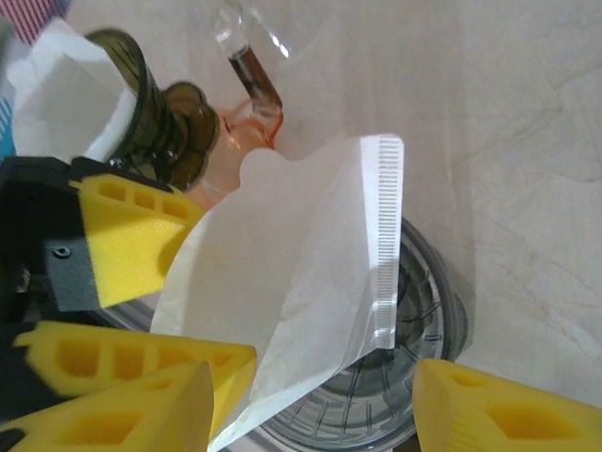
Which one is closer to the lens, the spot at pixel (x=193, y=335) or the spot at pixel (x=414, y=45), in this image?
The spot at pixel (x=193, y=335).
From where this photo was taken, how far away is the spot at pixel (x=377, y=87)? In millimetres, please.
Approximately 362 mm.
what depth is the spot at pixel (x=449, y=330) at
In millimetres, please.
Approximately 152 mm.
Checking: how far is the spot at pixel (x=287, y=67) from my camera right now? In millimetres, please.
Approximately 408 mm.
